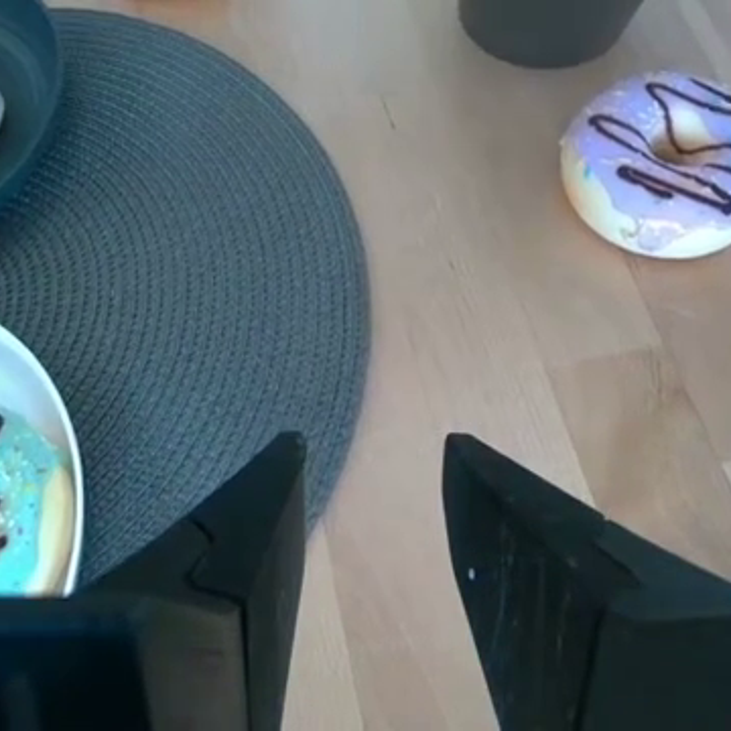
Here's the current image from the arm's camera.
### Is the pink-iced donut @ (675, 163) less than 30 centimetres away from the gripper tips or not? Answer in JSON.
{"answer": true}

